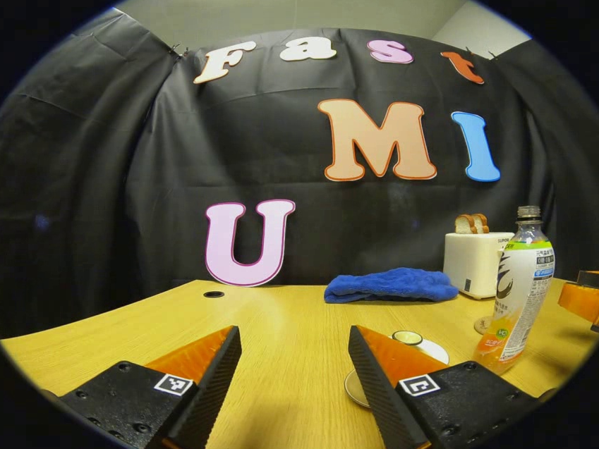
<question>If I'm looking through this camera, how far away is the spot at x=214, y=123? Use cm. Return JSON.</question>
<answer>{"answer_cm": 70.2}</answer>
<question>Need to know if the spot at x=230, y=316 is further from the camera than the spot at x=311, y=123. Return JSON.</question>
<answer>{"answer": false}</answer>
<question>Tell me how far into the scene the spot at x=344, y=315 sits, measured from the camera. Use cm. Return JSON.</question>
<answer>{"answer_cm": 40.4}</answer>
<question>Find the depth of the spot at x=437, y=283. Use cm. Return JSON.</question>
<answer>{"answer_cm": 45.2}</answer>
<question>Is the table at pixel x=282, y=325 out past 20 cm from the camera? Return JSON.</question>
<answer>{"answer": true}</answer>
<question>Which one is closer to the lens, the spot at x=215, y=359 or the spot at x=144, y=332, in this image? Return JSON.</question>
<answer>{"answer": "spot at x=215, y=359"}</answer>
